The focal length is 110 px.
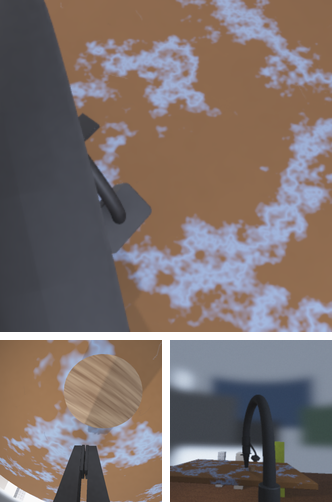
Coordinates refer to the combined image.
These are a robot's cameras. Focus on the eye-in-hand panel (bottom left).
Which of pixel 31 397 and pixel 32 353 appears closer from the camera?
pixel 32 353

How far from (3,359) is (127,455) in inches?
6.26

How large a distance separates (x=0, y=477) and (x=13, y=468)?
2.102m

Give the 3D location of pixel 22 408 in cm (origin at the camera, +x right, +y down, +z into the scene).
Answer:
(-5.7, -1.2, 9.1)

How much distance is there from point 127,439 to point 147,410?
1.34 inches

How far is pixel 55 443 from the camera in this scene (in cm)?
10.9

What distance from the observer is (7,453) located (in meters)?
0.149

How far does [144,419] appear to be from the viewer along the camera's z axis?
0.078m

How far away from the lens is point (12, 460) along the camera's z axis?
0.158m

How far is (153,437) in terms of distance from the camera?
0.087 metres

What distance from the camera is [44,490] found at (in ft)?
0.745

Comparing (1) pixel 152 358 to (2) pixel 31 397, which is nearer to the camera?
(1) pixel 152 358

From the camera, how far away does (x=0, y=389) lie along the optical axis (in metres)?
0.083

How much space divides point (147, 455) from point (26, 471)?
20.7cm

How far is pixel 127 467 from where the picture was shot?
0.118 meters

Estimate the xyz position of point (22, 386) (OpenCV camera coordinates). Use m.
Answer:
(-0.052, -0.030, 0.079)
